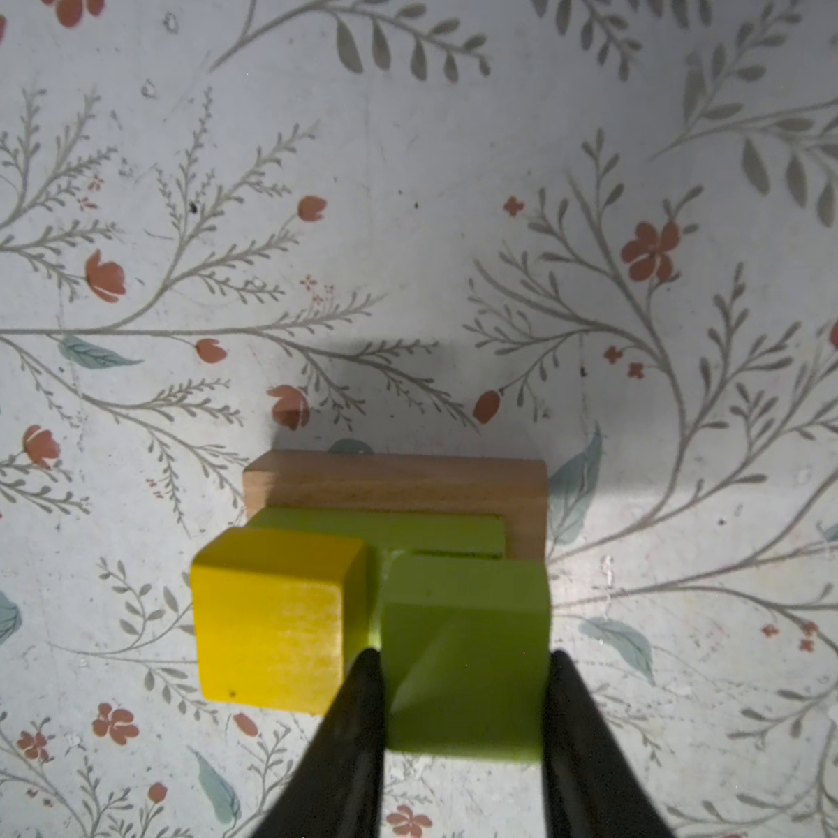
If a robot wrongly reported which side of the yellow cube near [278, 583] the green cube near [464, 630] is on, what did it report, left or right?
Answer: left
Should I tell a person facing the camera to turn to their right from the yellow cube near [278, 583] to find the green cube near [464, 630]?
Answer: no
